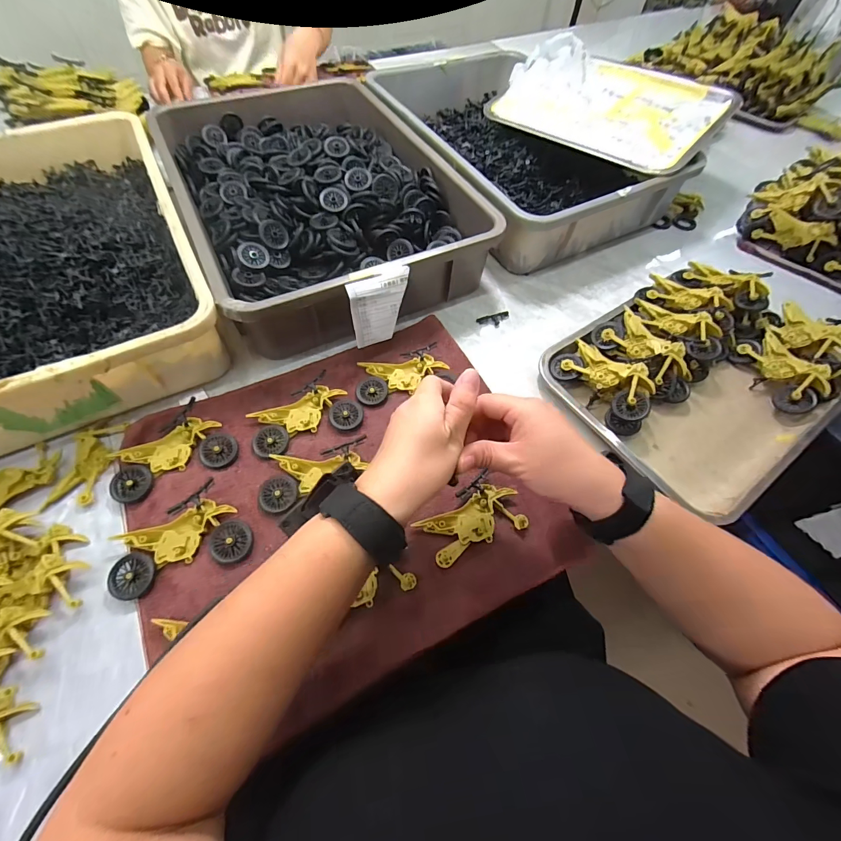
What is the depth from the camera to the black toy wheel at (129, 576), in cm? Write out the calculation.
Edge pixels: (132, 550), (131, 601)
Actual size across the view ≈ 4.5 cm
Apparent size = √((132 − 131)² + (601 − 550)²) = 51 px
Focal length ≈ 380 px
Depth = focal length × actual size / apparent size = 380 × 4.5 / 51 = 33.5 cm
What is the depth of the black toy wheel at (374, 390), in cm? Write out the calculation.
Edge pixels: (355, 392), (388, 392)
Actual size across the view ≈ 3.9 cm
Apparent size = 388 − 355 = 33 px
Depth = focal length × actual size / apparent size = 380 × 3.9 / 33 = 44.9 cm
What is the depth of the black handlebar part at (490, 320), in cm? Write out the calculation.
Edge pixels: (476, 323), (509, 315)
Actual size across the view ≈ 4.6 cm
Apparent size = √((509 − 476)² + (323 − 315)²) = 34 px
Depth = focal length × actual size / apparent size = 380 × 4.6 / 34 = 51.4 cm
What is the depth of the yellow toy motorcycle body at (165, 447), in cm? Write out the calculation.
Edge pixels: (123, 463), (213, 420)
Actual size across the view ≈ 10.4 cm
Apparent size = √((213 − 123)² + (463 − 420)²) = 100 px
Depth = focal length × actual size / apparent size = 380 × 10.4 / 100 = 39.5 cm
